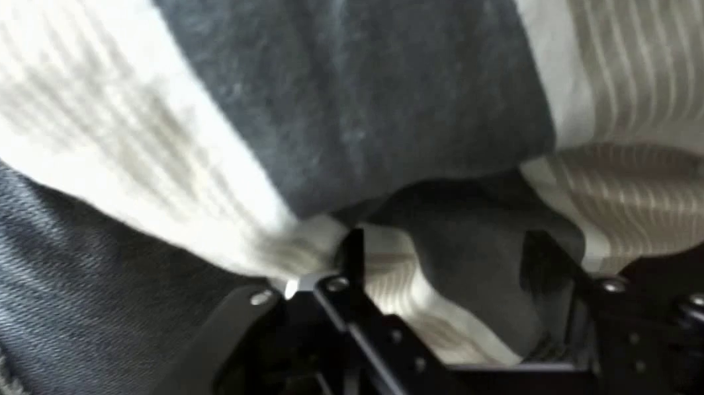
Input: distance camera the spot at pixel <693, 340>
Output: Around 11.2 centimeters.
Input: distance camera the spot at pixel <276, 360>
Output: Around 11.4 centimeters.
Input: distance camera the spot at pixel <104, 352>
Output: Around 28.8 centimeters.
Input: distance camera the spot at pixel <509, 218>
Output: Around 16.8 centimeters.
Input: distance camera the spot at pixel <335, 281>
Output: Around 12.4 centimeters.
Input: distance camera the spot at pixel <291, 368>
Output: Around 11.6 centimeters.
